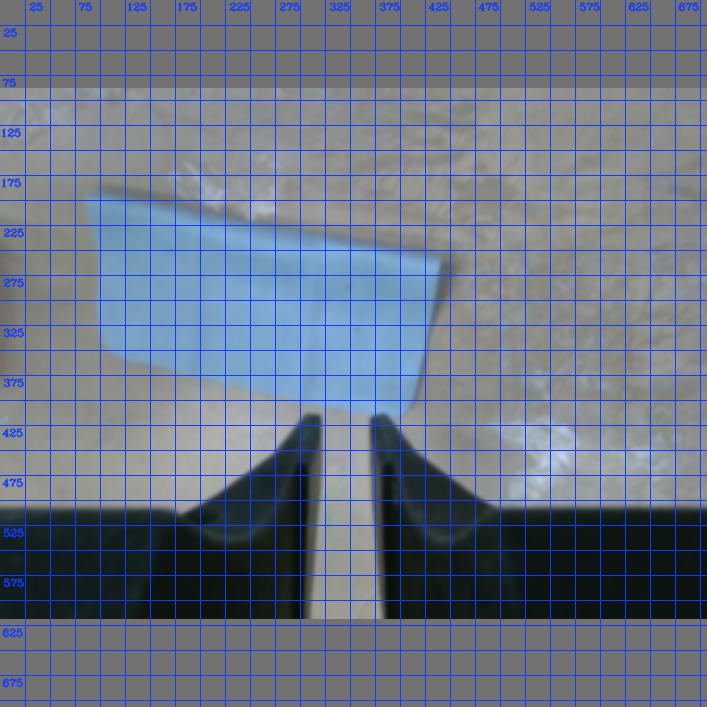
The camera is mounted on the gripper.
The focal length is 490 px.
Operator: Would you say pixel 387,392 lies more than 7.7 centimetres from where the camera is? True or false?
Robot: True
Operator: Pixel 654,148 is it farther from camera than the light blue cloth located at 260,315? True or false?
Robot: False
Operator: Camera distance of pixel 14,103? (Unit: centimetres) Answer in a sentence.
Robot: It's roughly 19.8 centimetres from the lens.
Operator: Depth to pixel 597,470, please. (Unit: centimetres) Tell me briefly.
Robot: Depth: 18.0 centimetres.
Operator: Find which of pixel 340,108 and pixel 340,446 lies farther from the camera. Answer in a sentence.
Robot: Pixel 340,446 is further away.
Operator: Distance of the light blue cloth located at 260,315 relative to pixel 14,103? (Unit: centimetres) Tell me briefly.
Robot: About 13.1 centimetres, straight-line.
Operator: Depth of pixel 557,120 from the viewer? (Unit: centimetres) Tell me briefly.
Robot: Approximately 15.9 centimetres.
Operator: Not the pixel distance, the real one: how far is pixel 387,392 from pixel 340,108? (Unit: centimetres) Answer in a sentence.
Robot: The distance is about 10.2 centimetres.
